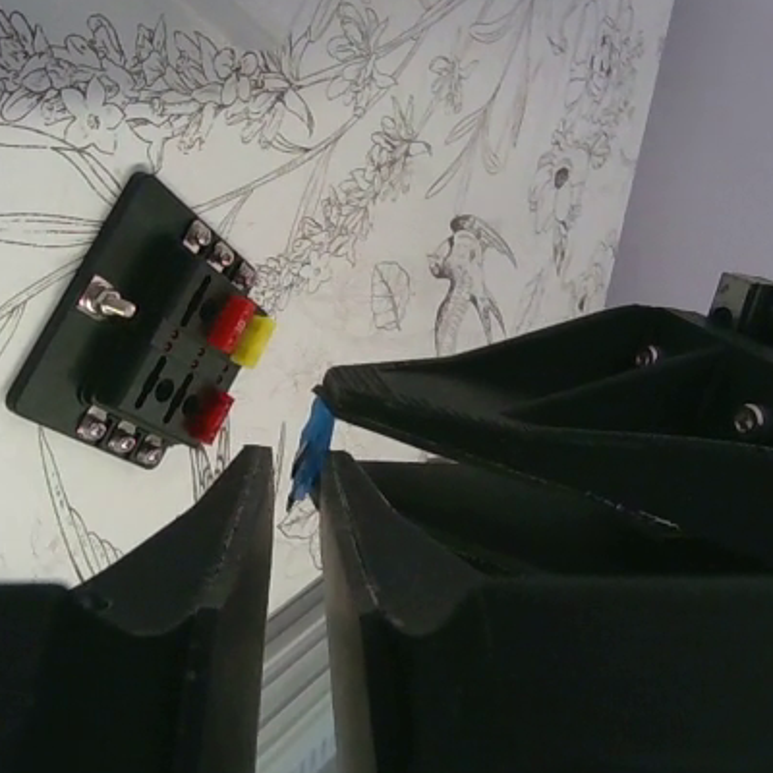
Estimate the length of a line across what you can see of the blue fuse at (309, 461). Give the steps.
Actual size ≈ 2.1 cm
Opposite edges: (299, 500), (325, 404)
Apparent size = √((325 - 299)² + (500 - 404)²) = 99 px
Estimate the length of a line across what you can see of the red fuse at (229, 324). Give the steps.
Actual size ≈ 2.0 cm
Opposite edges: (217, 348), (246, 296)
Apparent size = √((246 - 217)² + (348 - 296)²) = 60 px
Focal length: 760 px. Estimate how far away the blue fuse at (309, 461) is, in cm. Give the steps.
Depth = focal length × actual size / apparent size = 760 × 2.1 / 99 = 16.1 cm
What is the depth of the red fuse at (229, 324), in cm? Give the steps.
Depth = focal length × actual size / apparent size = 760 × 2.0 / 60 = 25.3 cm
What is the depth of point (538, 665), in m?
0.032
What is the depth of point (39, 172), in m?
0.212
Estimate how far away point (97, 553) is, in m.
0.277
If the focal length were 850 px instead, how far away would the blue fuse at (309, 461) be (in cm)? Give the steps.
Depth = focal length × actual size / apparent size = 850 × 2.1 / 99 = 18.0 cm
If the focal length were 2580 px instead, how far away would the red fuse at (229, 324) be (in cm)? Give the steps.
Depth = focal length × actual size / apparent size = 2580 × 2.0 / 60 = 86.0 cm
